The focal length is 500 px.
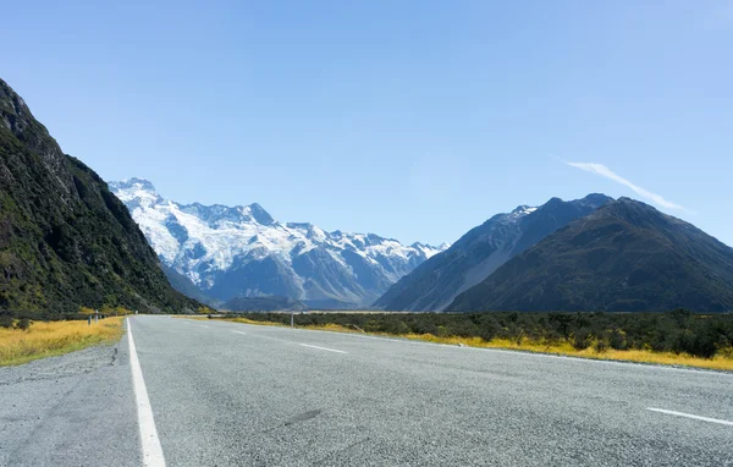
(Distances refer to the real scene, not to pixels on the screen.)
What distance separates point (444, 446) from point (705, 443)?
2.29 m

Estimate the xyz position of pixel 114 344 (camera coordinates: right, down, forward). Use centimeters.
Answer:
(-1033, 453, 2034)

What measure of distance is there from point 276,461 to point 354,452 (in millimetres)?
691

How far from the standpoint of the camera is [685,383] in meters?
8.19

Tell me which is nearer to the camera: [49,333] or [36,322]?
[49,333]

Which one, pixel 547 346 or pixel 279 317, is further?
pixel 279 317

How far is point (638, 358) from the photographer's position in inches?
575

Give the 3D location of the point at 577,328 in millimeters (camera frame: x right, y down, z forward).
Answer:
(12030, 5405, 28359)

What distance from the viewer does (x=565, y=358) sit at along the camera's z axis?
12477 millimetres

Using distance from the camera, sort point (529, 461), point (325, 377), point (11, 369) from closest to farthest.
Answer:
point (529, 461) < point (325, 377) < point (11, 369)

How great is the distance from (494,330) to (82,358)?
1983 cm

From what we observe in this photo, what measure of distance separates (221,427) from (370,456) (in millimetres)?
2156

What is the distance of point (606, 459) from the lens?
4.01m

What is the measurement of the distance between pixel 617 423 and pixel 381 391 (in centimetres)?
319

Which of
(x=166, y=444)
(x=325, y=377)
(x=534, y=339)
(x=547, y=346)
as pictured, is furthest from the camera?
(x=534, y=339)

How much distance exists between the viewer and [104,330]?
3080 centimetres

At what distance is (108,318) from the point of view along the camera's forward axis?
60.7 meters

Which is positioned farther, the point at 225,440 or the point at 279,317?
the point at 279,317

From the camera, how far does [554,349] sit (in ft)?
68.2

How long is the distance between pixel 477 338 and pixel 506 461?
23.0 m

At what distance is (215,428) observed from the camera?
5.62m

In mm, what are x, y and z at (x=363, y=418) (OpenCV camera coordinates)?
(-35, 2100, 5637)

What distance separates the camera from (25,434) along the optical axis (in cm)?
565
